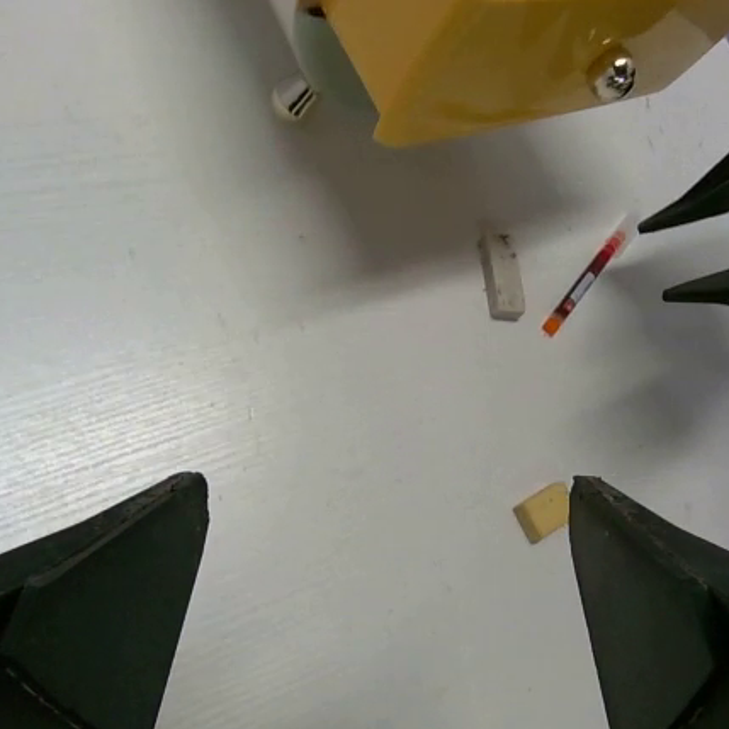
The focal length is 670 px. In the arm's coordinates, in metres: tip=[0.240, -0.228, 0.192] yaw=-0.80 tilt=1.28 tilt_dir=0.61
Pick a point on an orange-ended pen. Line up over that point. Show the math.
Orange-ended pen: at (622, 237)
Going straight down, the gripper lands at: (211, 574)
Offset right in the image ≈ 0.266 m
Offset up in the image ≈ 0.255 m
Image right, in the arm's axes = (cos(yaw), sin(yaw)) = (cos(-0.80), sin(-0.80)) = (0.697, -0.717)
Image up, in the arm's axes = (-sin(yaw), cos(yaw)) = (0.717, 0.697)
Move = offset right × image right + offset up × image up = 0.266 × (0.697, -0.717) + 0.255 × (0.717, 0.697) = (0.368, -0.013) m
Goal = tip + move = (0.240, -0.228) + (0.368, -0.013) = (0.608, -0.241) m
Length of the move = √(0.368² + (-0.013)²) = 0.368 m
Already lined up (within 0.02 m)? 0.368 ≥ 0.02, so no
